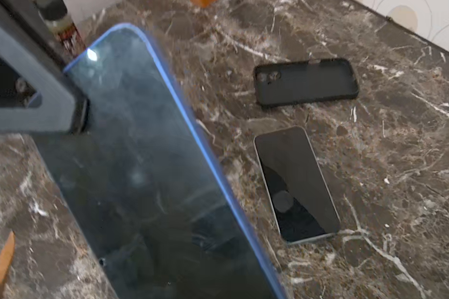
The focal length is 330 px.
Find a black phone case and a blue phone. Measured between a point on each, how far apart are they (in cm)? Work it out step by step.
Black phone case: pixel (319, 79), depth: about 48.3 cm
Blue phone: pixel (168, 231), depth: about 13.2 cm
Offset across the image: about 22.0 cm
Depth offset = 48.3 - 13.2 = 35.1 cm
Distance = sqrt(offset across the image^2 + depth offset^2) = sqrt(22.0^2 + 35.1^2) = 41.4 cm
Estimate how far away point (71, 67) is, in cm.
13.1
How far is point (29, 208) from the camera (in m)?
0.411
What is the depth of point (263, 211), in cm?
38.7
